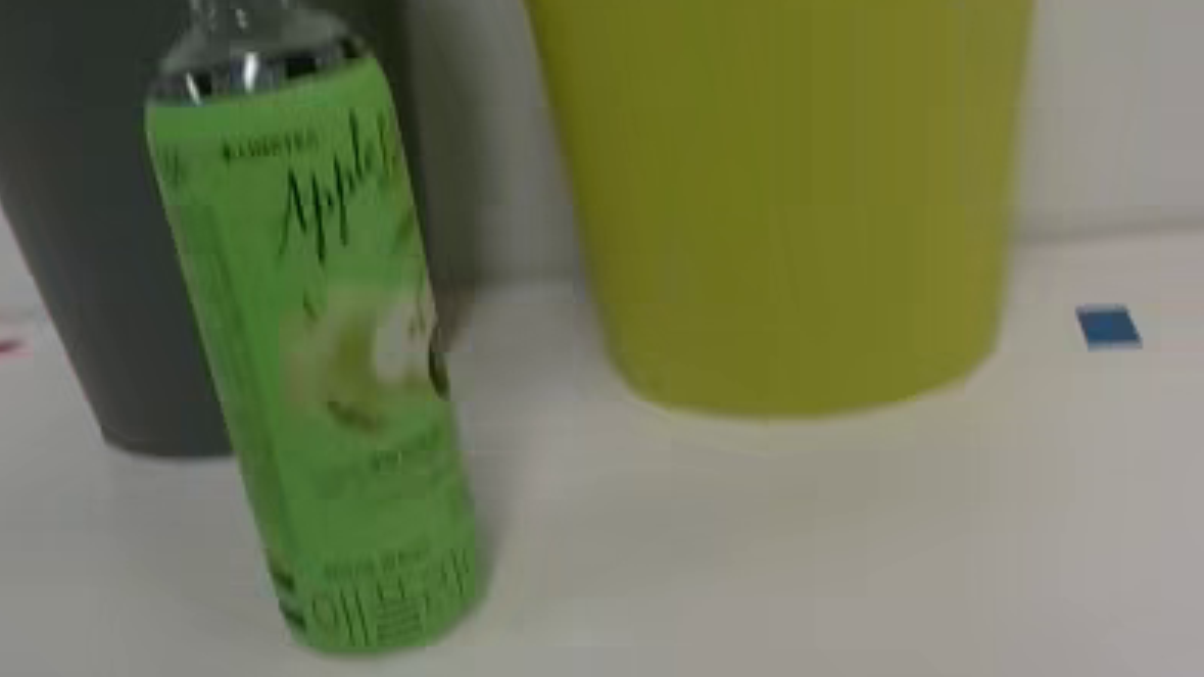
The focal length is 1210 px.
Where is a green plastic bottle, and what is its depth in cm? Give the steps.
Location: (280, 173)
Opposite edges: (192, 295), (421, 238)
Size in pixels = √((421 − 192)² + (295 − 238)²) = 236 px
Actual size ≈ 6.0 cm
Distance from the camera = focal length × actual size / size in pixels = 1210 × 6.0 / 236 = 30.8 cm
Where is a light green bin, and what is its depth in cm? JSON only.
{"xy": [782, 38], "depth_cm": 37.5}
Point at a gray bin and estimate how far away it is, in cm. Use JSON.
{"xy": [50, 16], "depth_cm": 40.2}
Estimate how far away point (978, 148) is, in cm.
40.8
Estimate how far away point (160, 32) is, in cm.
40.3
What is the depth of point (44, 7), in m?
0.401
